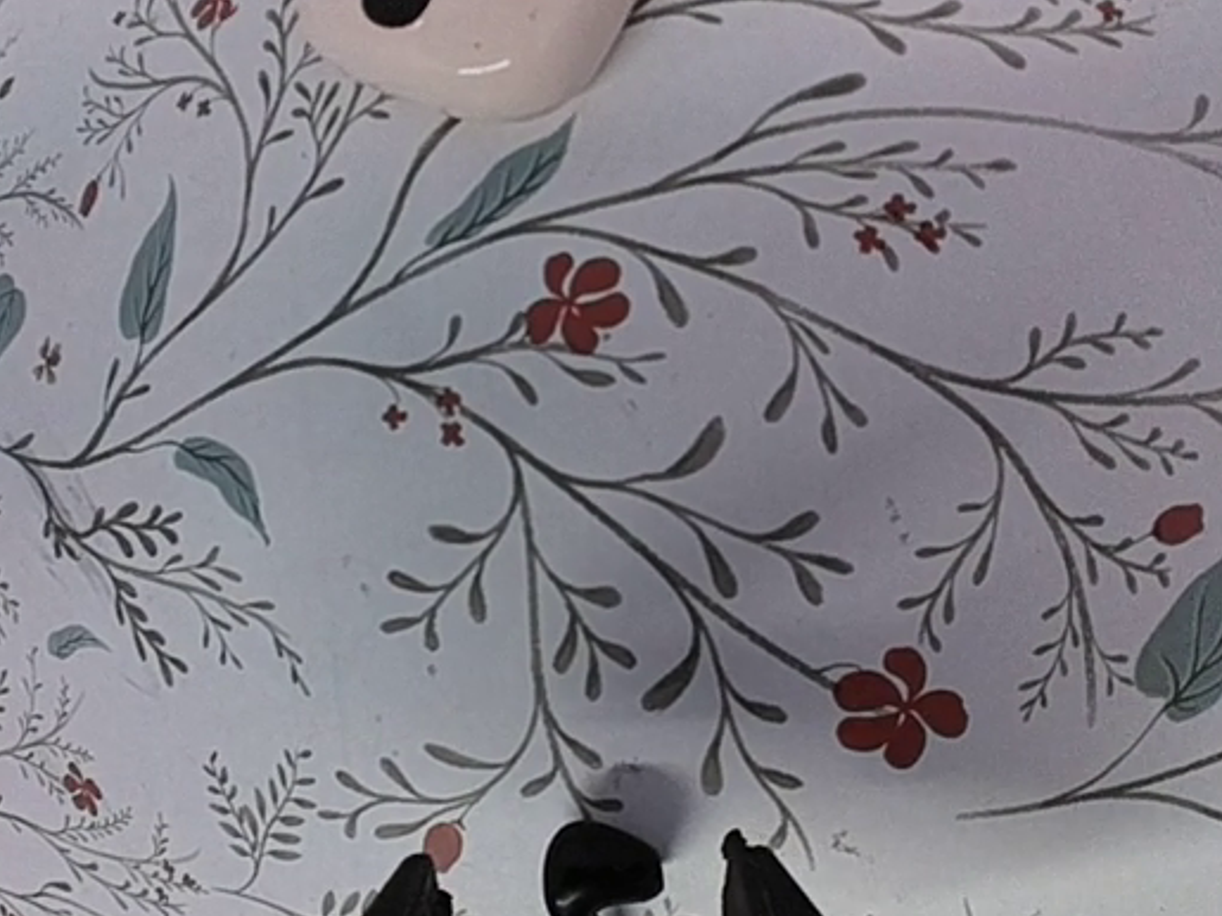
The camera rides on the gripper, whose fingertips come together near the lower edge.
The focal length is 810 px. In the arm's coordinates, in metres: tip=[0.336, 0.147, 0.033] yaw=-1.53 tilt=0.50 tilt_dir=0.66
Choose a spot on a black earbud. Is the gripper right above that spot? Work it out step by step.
Black earbud: at (601, 867)
Going straight down, the gripper lands at: (637, 802)
Offset right in the image ~ -0.004 m
Offset up in the image ~ -0.010 m
Image right, in the arm's axes = (cos(yaw), sin(yaw)) = (cos(-1.53), sin(-1.53)) = (0.041, -0.999)
Image up, in the arm's axes = (-sin(yaw), cos(yaw)) = (0.999, 0.041)
Move = offset right * image right + offset up * image up = -0.004 * (0.041, -0.999) + (-0.010) * (0.999, 0.041) = (-0.010, 0.004) m
New position = tip + move = (0.336, 0.147) + (-0.010, 0.004) = (0.326, 0.151) m
Length of the move = sqrt((-0.010)**2 + 0.004**2) = 0.011 m
Lined up (within 0.02 m)? 0.011 < 0.02, so yes
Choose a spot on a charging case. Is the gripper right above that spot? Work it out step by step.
Charging case: at (473, 13)
Going straight down, the gripper lands at: (637, 802)
Offset right in the image ~ -0.014 m
Offset up in the image ~ 0.115 m
Image right, in the arm's axes = (cos(yaw), sin(yaw)) = (cos(-1.53), sin(-1.53)) = (0.041, -0.999)
Image up, in the arm's axes = (-sin(yaw), cos(yaw)) = (0.999, 0.041)
Move = offset right * image right + offset up * image up = -0.014 * (0.041, -0.999) + 0.115 * (0.999, 0.041) = (0.114, 0.019) m
New position = tip + move = (0.336, 0.147) + (0.114, 0.019) = (0.450, 0.166) m
Length of the move = sqrt(0.114**2 + 0.019**2) = 0.116 m
Lined up (within 0.02 m)? 0.116 >= 0.02, so no
